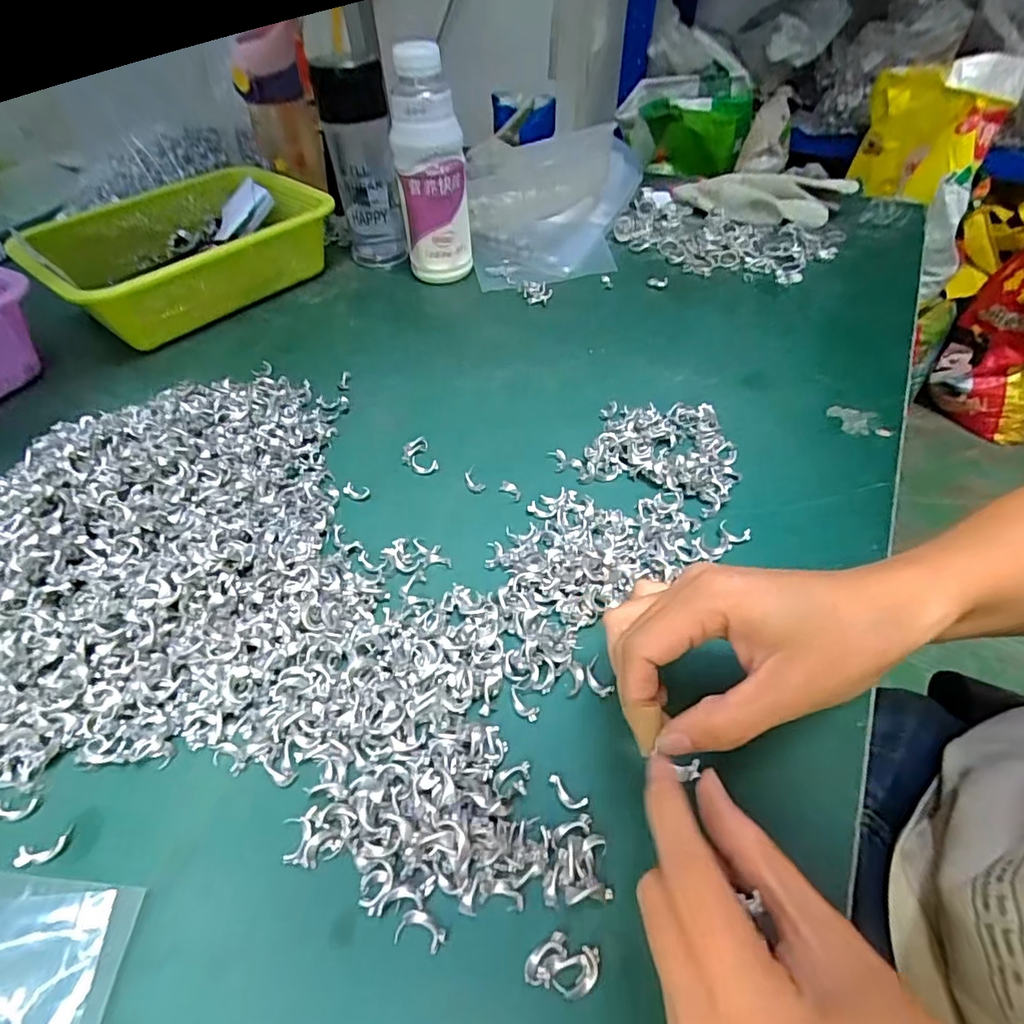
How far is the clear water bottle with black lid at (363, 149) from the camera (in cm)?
56.6
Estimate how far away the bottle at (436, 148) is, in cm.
54.4
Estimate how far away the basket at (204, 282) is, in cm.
56.0
